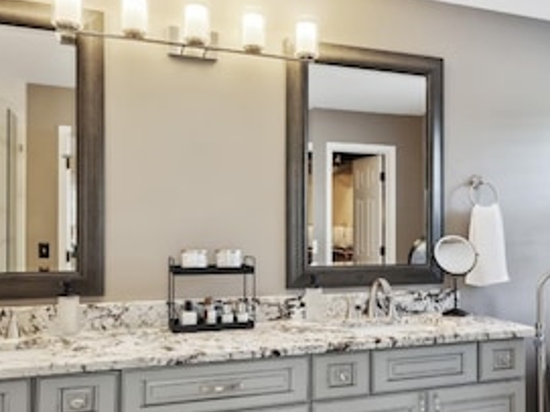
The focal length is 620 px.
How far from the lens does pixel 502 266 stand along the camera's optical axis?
2.89m

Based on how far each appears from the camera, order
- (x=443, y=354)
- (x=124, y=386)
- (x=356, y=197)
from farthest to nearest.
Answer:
(x=356, y=197), (x=443, y=354), (x=124, y=386)

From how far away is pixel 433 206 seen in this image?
293 cm

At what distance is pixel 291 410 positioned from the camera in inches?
85.1

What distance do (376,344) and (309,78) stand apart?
1220 mm

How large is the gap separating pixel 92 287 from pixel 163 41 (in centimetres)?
100

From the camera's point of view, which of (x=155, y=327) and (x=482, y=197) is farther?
(x=482, y=197)

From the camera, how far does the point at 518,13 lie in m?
3.13

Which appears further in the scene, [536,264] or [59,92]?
[536,264]

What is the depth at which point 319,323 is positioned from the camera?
265cm

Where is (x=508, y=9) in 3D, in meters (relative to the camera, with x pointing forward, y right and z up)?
(3.08, 1.19, 1.00)

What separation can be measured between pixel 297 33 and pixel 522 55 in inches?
50.9

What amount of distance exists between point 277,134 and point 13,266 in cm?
116

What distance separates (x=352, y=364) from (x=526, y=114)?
1733mm

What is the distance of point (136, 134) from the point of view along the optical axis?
8.44 ft

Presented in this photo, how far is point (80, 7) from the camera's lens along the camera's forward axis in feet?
7.83

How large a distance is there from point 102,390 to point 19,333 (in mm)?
586

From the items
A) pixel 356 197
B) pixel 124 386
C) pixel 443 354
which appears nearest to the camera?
pixel 124 386

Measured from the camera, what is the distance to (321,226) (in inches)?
109

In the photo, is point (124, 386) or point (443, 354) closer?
point (124, 386)

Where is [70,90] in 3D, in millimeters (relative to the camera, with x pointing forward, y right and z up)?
(2503, -771, 438)

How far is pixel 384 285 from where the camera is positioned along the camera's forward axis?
9.00ft

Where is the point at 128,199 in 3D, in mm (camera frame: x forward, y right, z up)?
(2547, -568, 20)
